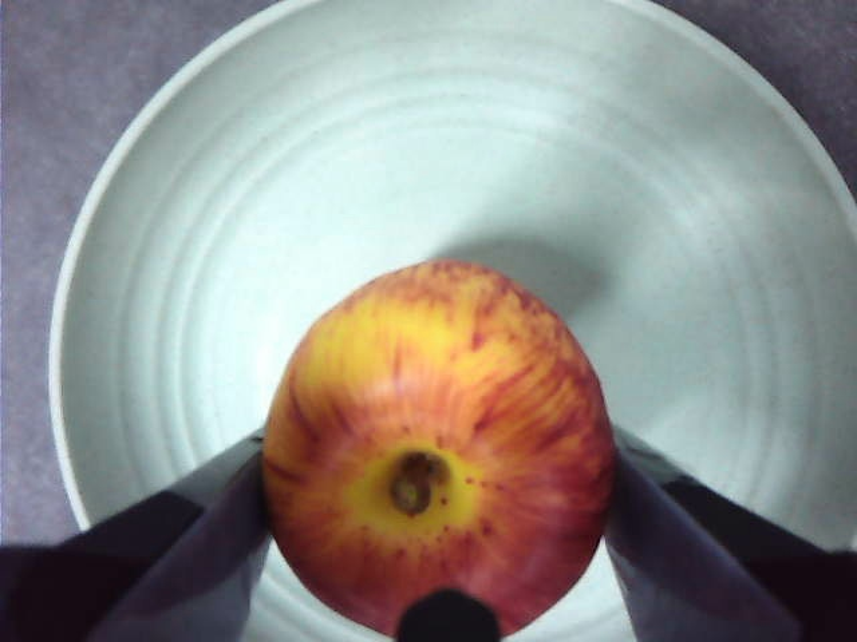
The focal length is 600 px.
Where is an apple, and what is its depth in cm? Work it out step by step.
Location: (438, 454)
Endpoints: (264, 447), (613, 447)
Size in pixels = 613 − 264 = 349 px
Real size ≈ 5.9 cm
Distance = focal length × real size ÷ size in pixels = 600 × 5.9 ÷ 349 = 10.1 cm
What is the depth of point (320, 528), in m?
0.099
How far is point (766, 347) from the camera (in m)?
0.144
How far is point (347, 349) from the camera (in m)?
0.096
